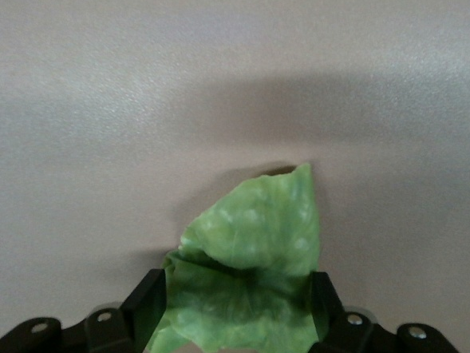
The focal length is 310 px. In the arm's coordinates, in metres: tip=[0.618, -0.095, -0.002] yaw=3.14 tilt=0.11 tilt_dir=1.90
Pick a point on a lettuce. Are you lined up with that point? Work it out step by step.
Lettuce: pixel (242, 264)
Where the gripper would land: (238, 291)
Error right in the image ≈ 0.003 m
Error up in the image ≈ 0.025 m
Image right, in the arm's axes = (cos(yaw), sin(yaw)) = (cos(3.14), sin(3.14)) = (-1.000, 0.002)
Image up, in the arm's axes = (-sin(yaw), cos(yaw)) = (-0.002, -1.000)
Move = error right × image right + error up × image up = 0.003 × (-1.000, 0.002) + 0.025 × (-0.002, -1.000) = (-0.003, -0.025) m
Goal = tip + move = (0.618, -0.095) + (-0.003, -0.025) = (0.615, -0.120) m
Length of the move = √((-0.003)² + (-0.025)²) = 0.025 m
Lined up (within 0.02 m)? 0.025 ≥ 0.02, so no
